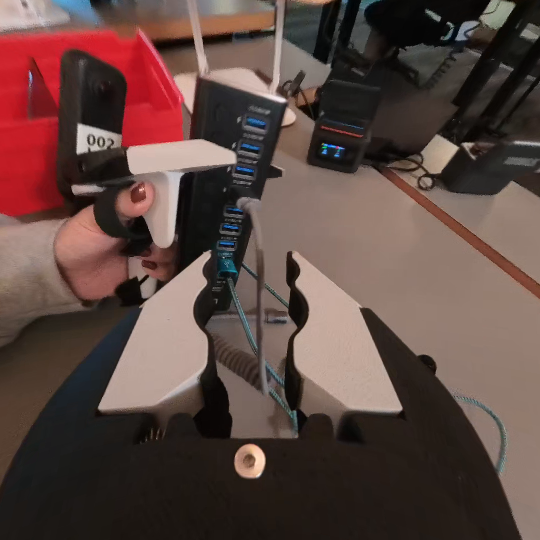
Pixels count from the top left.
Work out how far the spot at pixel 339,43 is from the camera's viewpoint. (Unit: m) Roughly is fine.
2.09
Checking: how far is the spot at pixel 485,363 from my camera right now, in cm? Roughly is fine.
26
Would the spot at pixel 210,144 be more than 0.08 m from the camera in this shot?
yep
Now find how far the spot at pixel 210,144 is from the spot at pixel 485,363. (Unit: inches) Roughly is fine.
12
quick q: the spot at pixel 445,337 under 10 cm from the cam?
nope
